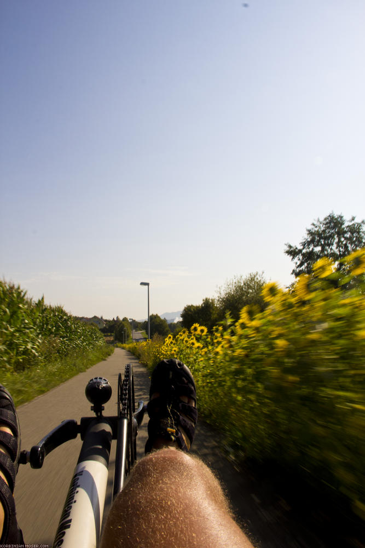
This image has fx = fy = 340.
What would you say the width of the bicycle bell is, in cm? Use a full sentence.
To grasp the bicycle bell, the gripper must open about 5.6 cm.
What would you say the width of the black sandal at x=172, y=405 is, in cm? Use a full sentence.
To grasp the black sandal at x=172, y=405, the gripper must open about 10.9 cm.
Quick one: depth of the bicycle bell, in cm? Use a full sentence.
The camera depth at the bicycle bell is 73.4 cm.
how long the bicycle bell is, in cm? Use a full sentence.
Along its longest axis, the bicycle bell measures 8.0 cm.
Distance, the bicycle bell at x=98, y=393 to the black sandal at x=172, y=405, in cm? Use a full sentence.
As the crow flies, the bicycle bell at x=98, y=393 to the black sandal at x=172, y=405 is 16.4 cm.
